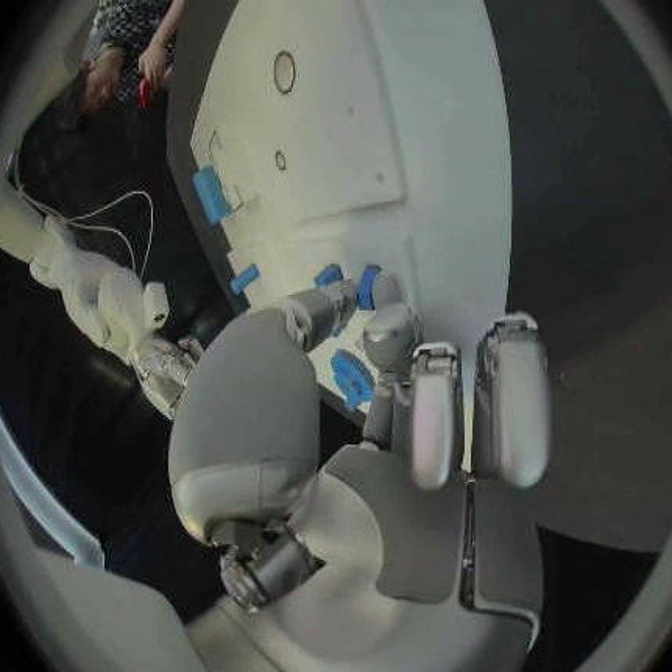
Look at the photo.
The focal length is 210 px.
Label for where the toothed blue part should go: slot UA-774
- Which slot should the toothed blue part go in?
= It should go in slot UA-774.
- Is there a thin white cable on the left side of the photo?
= Yes, a thin white cable loops near the pale robot arm on the left.
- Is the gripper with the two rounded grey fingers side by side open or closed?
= It is open, with a gap between its two fingers.
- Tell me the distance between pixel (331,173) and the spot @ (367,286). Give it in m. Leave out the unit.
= 0.059
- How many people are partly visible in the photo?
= One person.
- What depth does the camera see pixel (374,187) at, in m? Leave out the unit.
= 0.097
